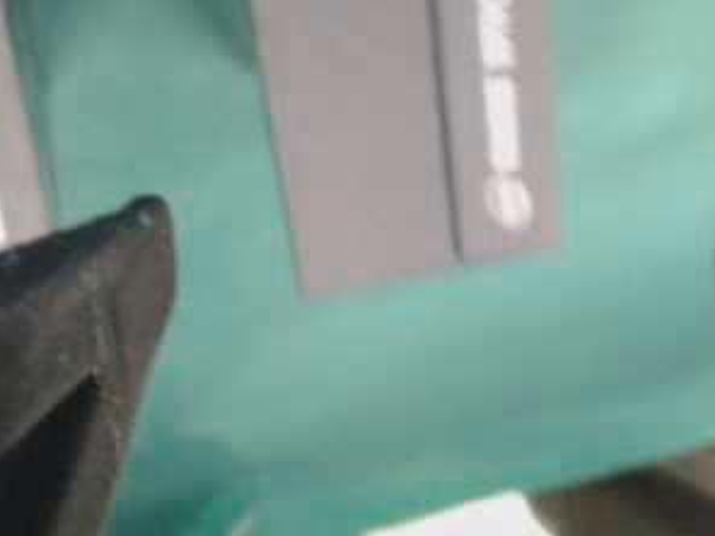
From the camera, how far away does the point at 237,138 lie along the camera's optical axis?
377 millimetres

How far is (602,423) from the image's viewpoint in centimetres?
46.0

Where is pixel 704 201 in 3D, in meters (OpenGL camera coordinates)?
(0.095, 0.018, -0.418)

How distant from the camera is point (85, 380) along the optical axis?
141mm

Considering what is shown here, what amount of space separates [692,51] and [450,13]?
139 millimetres

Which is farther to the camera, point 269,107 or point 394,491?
point 394,491

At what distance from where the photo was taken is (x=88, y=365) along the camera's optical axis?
0.139m

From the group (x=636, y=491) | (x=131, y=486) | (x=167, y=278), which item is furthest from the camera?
(x=636, y=491)

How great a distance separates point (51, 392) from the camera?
0.130 meters

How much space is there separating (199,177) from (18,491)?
0.244 m

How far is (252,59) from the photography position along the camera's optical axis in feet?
1.197

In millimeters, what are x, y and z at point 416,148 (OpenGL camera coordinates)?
(11, 22, -284)

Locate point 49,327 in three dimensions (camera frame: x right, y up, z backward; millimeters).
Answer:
(-25, -5, -129)

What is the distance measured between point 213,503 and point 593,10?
17.3cm

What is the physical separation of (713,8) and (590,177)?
56 mm

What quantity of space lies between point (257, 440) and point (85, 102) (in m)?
0.117

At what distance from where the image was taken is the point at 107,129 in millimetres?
368

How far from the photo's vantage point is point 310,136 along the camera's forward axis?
11.03 inches

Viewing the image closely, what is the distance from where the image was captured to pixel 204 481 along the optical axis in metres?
0.435

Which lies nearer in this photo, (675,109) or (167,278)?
(167,278)

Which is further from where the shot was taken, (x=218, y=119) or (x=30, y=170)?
(x=218, y=119)

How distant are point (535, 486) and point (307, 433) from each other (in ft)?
0.251

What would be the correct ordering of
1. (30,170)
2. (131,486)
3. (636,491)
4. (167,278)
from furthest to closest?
1. (636,491)
2. (131,486)
3. (30,170)
4. (167,278)
